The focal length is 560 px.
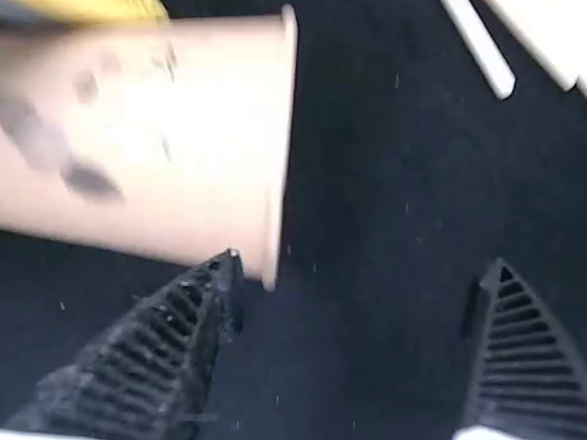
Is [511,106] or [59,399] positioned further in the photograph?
[511,106]

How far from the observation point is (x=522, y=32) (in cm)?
20.5

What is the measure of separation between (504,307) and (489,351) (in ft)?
0.05

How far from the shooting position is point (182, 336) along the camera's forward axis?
0.11 m

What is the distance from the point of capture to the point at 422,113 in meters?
0.21

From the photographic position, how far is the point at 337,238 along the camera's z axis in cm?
20.9

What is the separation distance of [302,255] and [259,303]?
0.02 metres

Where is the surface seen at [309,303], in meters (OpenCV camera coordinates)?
(0.006, 0.031, 0.211)

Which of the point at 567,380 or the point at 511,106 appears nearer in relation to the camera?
the point at 567,380

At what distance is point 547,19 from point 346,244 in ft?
0.36

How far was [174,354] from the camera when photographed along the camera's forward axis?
100mm

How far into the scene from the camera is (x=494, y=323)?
0.343 feet

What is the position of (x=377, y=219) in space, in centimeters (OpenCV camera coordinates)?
(3.1, 0.0, 21.0)

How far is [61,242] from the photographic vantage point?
0.20m

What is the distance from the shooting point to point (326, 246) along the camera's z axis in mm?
209

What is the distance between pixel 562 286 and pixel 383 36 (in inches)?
4.68

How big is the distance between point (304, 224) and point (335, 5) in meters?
0.08

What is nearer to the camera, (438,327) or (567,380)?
(567,380)

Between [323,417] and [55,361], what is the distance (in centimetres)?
10.0

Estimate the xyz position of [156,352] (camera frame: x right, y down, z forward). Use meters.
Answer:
(-0.024, 0.023, 0.100)

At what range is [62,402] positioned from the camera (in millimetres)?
88
